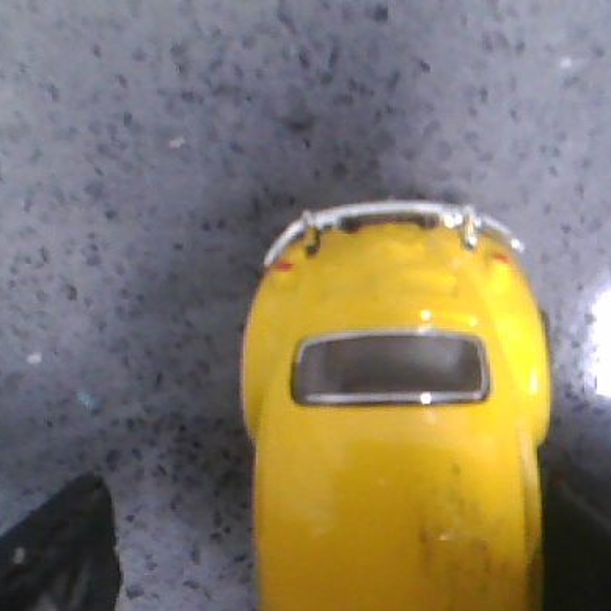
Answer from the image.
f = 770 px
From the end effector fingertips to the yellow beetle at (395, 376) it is 0.041 m.
